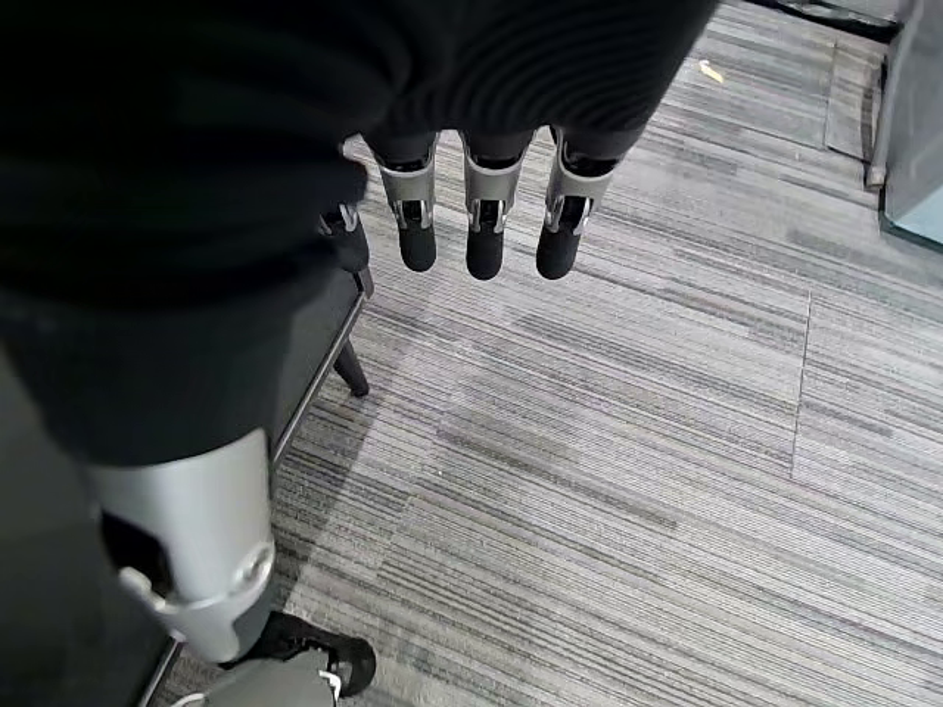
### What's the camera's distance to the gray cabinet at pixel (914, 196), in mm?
approx. 755 millimetres

